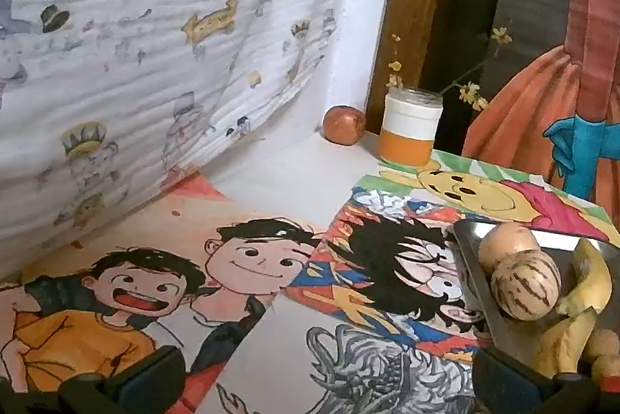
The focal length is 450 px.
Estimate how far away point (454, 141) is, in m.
0.90
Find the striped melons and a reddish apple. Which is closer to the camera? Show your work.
Striped melons: pixel (525, 288), depth ≈ 28.9 cm
Reddish apple: pixel (344, 125), depth ≈ 65.2 cm
Compare the depths: 28.9 < 65.2
Answer: striped melons
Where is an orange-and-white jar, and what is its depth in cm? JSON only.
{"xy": [411, 127], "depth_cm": 59.6}
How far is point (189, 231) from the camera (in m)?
0.34
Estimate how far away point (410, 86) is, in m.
0.68
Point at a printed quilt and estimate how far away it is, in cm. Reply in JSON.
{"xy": [51, 33], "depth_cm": 17.6}
